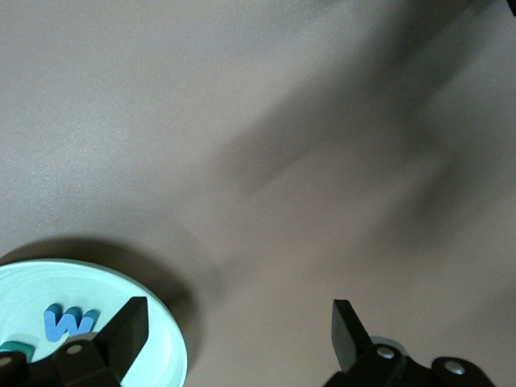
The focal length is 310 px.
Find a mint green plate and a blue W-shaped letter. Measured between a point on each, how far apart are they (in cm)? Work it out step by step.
Mint green plate: at (33, 285), depth ≈ 25.2 cm
Blue W-shaped letter: at (58, 322), depth ≈ 26.0 cm
Offset in the image plane ≈ 3.7 cm
Depth offset = 26.0 − 25.2 = 0.8 cm
Total distance = √(offset in the image plane² + depth offset²) = √(3.7² + 0.8²) = 3.8 cm
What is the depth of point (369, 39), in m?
0.229
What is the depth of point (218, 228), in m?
0.262
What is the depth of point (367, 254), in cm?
29.1
